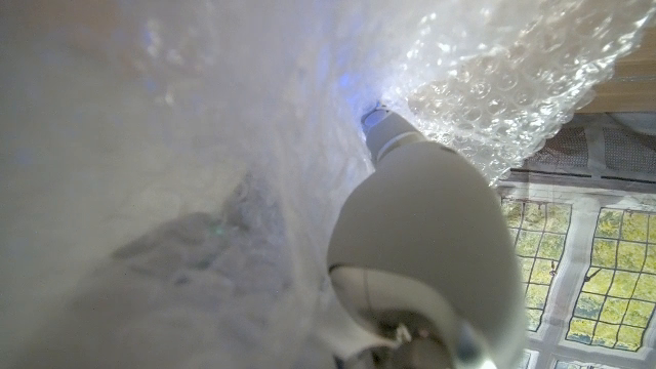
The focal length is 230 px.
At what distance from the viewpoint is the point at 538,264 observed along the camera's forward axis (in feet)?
1.95

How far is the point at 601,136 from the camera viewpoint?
0.56m

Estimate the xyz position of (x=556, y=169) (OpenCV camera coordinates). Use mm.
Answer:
(558, -53, 568)

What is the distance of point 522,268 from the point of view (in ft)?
1.97

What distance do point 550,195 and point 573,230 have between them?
97 millimetres

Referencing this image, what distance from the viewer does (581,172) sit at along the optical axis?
560 millimetres

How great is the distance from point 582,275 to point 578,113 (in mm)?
382

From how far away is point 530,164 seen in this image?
1.891 feet

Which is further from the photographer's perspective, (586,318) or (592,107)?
(586,318)

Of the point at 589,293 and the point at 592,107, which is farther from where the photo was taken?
the point at 589,293

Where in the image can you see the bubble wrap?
[492,72]

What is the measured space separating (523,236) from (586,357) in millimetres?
367

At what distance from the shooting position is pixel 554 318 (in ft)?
2.02

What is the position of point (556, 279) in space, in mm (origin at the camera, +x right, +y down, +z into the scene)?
(584, 209, 594)

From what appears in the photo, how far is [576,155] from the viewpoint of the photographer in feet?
1.84

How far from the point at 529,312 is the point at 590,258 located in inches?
7.55

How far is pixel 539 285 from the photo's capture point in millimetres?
605
